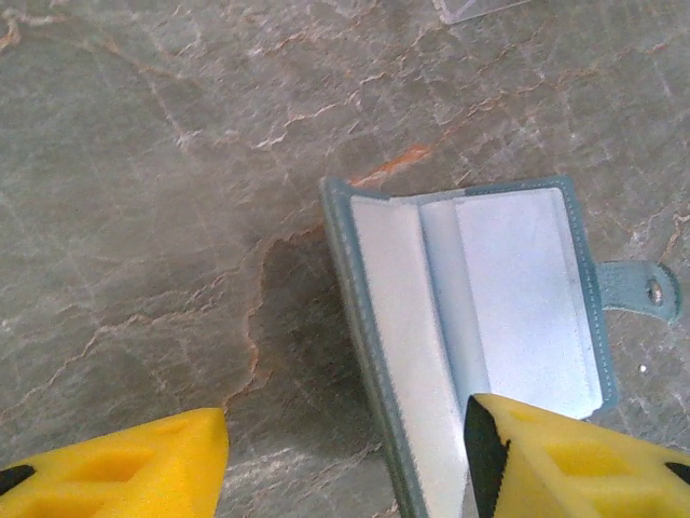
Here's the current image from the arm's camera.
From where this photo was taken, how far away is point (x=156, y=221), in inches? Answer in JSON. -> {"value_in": 5.0}
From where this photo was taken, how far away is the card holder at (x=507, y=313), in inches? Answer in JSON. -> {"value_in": 6.6}
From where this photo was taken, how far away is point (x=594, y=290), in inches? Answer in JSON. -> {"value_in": 7.4}
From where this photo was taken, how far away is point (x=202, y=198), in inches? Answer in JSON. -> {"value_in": 5.3}
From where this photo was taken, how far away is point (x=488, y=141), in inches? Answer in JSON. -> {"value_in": 7.0}
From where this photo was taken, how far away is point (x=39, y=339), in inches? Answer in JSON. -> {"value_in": 4.5}
